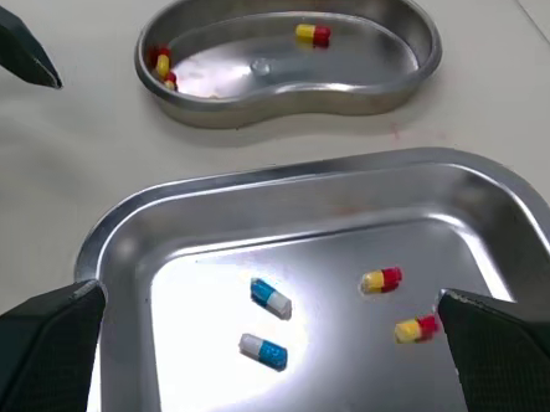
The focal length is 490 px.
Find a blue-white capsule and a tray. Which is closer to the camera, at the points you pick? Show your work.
Blue-white capsule: at (265, 294), depth ≈ 22.7 cm
Tray: at (242, 66), depth ≈ 30.6 cm
Compare the depths: 22.7 < 30.6
Closer to the camera: blue-white capsule
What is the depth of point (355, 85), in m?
0.267
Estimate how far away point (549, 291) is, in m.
0.206
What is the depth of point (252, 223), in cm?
24.3
